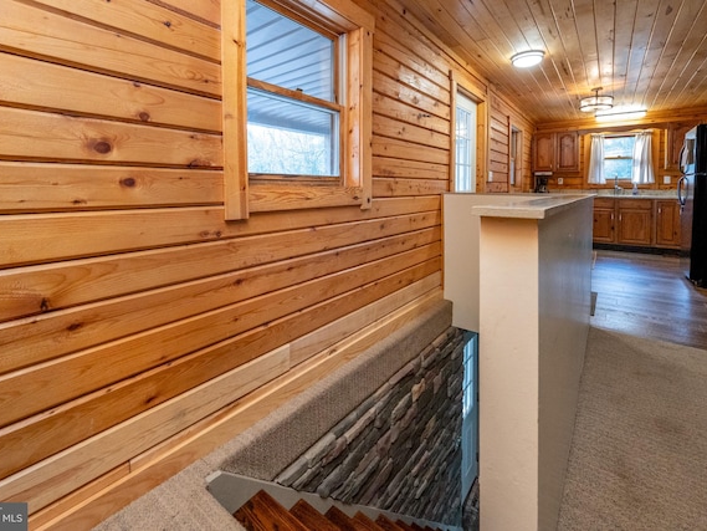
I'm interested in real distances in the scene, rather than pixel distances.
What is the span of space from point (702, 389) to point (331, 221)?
2.43 m

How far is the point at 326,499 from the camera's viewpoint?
2.14 m

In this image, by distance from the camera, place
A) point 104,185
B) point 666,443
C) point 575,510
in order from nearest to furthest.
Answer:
point 104,185 → point 575,510 → point 666,443

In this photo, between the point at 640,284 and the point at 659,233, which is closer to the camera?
the point at 640,284

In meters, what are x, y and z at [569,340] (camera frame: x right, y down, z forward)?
(1.05, 0.36, 2.13)

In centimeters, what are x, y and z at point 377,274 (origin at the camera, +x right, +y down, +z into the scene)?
(15, 6, 283)

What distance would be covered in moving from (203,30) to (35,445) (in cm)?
146

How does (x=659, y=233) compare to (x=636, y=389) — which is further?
(x=659, y=233)

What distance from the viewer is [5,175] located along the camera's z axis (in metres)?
1.09

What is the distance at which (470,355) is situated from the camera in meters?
4.67

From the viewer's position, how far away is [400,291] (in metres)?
3.12

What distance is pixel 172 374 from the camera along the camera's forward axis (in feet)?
5.04

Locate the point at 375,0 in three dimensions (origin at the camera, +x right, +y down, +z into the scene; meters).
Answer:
(0.14, -1.64, 2.67)

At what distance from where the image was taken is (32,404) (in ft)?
3.81

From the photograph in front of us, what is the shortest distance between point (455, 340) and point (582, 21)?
2672 millimetres

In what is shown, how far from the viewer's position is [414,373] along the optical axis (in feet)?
9.96

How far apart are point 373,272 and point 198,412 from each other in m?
1.46

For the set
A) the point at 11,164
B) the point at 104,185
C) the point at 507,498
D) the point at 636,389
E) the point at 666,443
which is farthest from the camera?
the point at 636,389

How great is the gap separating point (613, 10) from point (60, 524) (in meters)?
4.21

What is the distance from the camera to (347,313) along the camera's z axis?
8.30 ft

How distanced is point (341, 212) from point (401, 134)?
0.96 m

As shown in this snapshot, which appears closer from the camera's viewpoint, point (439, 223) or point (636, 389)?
point (636, 389)

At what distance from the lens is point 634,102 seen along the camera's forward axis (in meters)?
6.46
